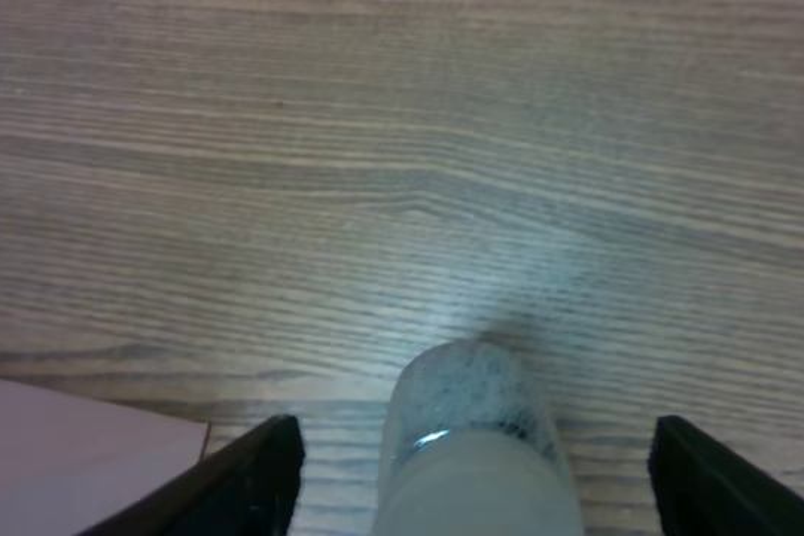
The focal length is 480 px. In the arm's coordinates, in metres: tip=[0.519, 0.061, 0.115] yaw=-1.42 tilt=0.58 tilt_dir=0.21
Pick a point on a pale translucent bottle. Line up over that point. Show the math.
Pale translucent bottle: at (468, 402)
Going straight down, the gripper lands at: (472, 423)
Offset right in the image ≈ -0.001 m
Offset up in the image ≈ 0.004 m
Image right, in the arm's axes = (cos(yaw), sin(yaw)) = (cos(-1.42), sin(-1.42)) = (0.150, -0.989)
Image up, in the arm's axes = (-sin(yaw), cos(yaw)) = (0.989, 0.150)
Move = offset right × image right + offset up × image up = -0.001 × (0.150, -0.989) + 0.004 × (0.989, 0.150) = (0.004, 0.002) m
Target = tip + move = (0.519, 0.061) + (0.004, 0.002) = (0.523, 0.063) m
Length of the move = √(0.004² + 0.002²) = 0.004 m
Lined up before moving (within 0.02 m)? 0.004 < 0.02, so yes
